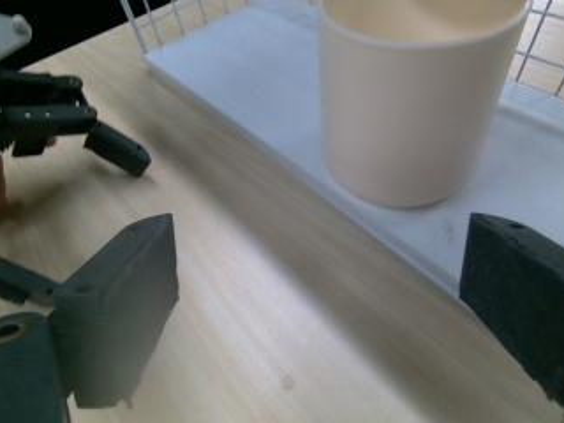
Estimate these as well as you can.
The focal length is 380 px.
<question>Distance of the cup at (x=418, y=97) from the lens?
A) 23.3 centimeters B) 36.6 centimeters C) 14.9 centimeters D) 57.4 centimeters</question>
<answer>C) 14.9 centimeters</answer>
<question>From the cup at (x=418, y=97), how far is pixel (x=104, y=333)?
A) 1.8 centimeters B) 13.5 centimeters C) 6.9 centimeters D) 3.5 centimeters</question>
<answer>B) 13.5 centimeters</answer>
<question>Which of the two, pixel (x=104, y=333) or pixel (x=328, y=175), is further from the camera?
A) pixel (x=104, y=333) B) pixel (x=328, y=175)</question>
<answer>B) pixel (x=328, y=175)</answer>
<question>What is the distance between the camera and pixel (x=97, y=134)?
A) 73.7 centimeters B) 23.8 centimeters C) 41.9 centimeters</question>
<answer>B) 23.8 centimeters</answer>
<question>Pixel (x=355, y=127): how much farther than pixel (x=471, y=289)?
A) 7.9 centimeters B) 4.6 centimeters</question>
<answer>A) 7.9 centimeters</answer>
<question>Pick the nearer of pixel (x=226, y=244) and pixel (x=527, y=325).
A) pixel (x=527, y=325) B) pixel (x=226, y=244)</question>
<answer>A) pixel (x=527, y=325)</answer>
